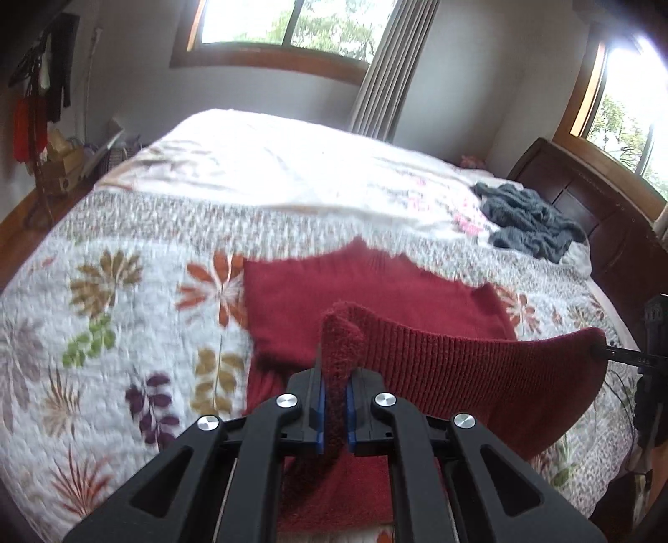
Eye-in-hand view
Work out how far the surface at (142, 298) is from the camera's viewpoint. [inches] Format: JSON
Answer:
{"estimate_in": 10}
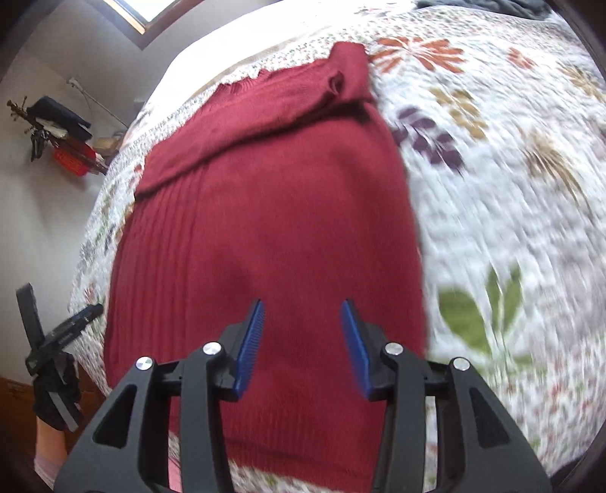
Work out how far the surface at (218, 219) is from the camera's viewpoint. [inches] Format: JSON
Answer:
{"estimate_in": 10}
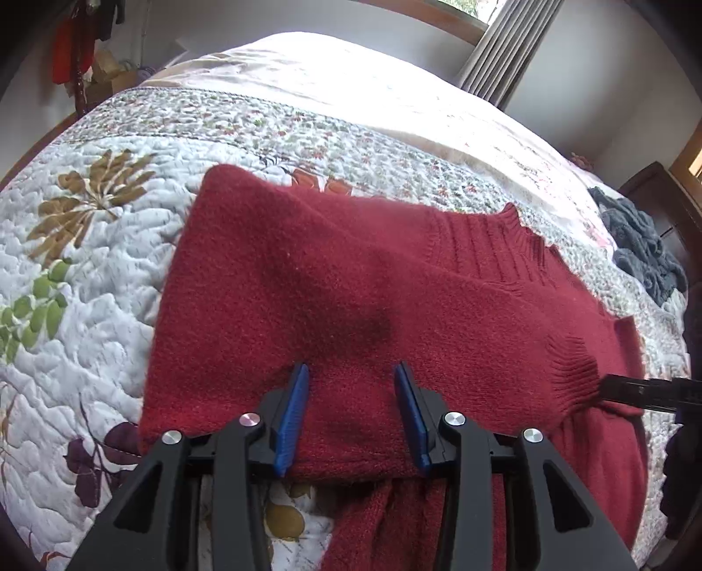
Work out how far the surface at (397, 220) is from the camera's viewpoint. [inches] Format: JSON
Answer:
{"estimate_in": 8}
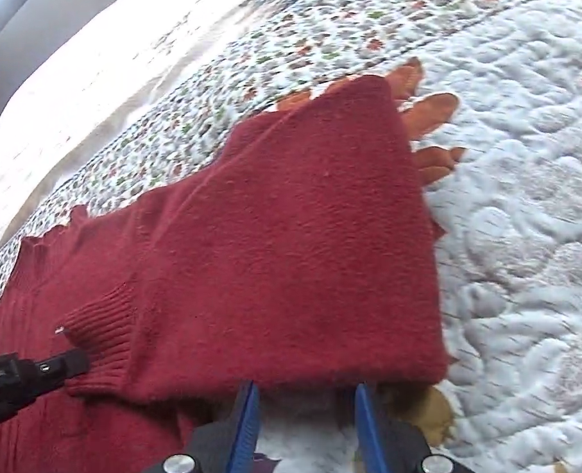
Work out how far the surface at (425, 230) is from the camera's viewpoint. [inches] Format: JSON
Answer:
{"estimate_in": 6}
